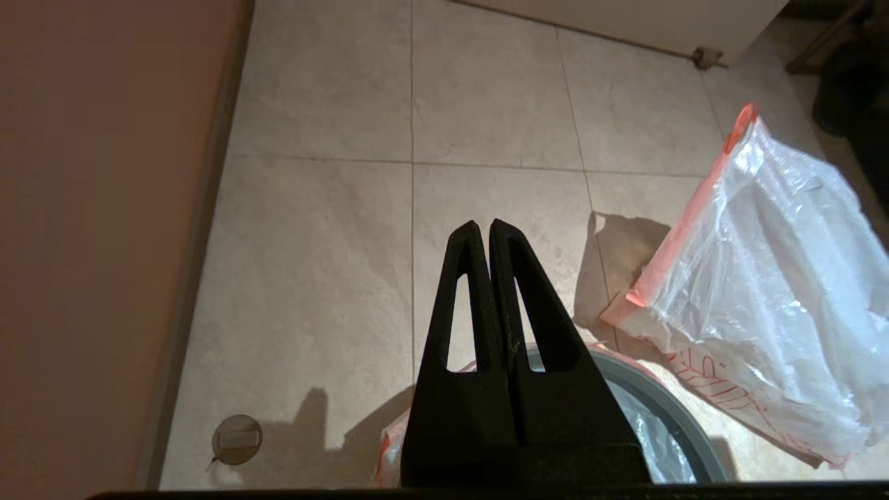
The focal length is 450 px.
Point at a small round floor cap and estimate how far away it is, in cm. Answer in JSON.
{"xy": [237, 439], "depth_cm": 57.7}
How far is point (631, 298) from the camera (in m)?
0.550
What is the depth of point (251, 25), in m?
0.888
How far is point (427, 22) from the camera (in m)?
0.961
